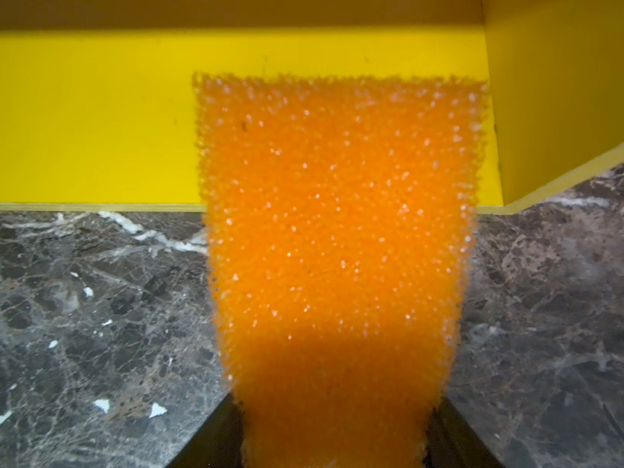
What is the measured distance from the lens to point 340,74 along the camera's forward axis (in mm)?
146

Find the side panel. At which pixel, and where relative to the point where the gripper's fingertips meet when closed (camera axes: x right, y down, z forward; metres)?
(589,101), offset (0.087, -0.095, -0.010)

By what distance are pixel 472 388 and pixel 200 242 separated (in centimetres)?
15.8

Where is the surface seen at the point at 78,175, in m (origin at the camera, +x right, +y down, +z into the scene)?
(-0.127, -0.030, 0.156)

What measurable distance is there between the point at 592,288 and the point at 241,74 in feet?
0.715

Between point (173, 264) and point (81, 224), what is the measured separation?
60mm

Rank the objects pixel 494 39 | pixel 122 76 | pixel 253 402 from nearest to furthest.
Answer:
pixel 253 402 < pixel 494 39 < pixel 122 76

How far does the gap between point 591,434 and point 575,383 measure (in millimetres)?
21

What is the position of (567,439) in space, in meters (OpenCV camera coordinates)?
(0.121, 0.091, 0.111)

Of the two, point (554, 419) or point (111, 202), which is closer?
point (554, 419)

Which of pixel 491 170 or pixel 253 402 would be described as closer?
pixel 253 402

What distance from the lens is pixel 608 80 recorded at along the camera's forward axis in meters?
0.076

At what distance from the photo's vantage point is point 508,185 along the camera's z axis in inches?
4.83

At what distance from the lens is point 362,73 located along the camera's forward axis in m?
0.144

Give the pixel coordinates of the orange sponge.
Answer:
[338, 243]

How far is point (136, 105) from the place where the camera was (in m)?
0.159

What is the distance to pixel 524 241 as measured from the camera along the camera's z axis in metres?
0.132

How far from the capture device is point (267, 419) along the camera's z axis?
77 millimetres

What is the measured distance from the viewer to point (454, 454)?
57 mm
